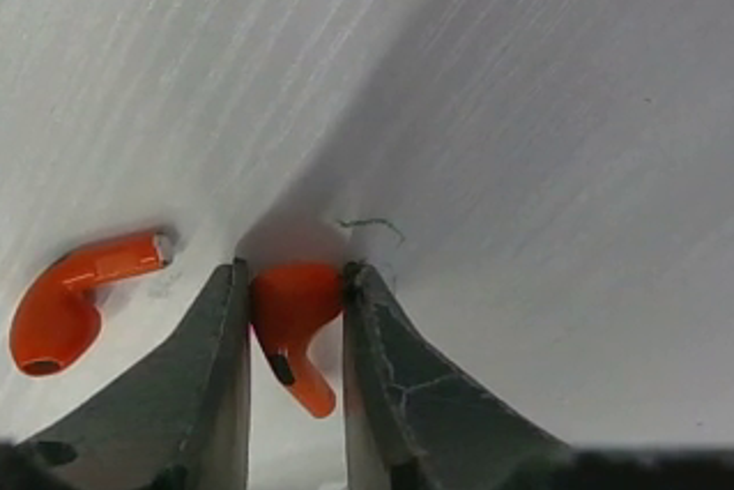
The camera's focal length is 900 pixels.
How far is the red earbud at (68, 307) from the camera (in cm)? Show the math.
Real span: about 2.9 cm
Endpoints: (16, 363), (139, 232)
Apparent span = sqrt((139 - 16)^2 + (363 - 232)^2) = 180 px
Depth = focal length * real span / apparent span = 900 * 2.9 / 180 = 14.5 cm
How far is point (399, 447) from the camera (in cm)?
7.6
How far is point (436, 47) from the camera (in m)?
0.127
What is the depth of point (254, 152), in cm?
13.9
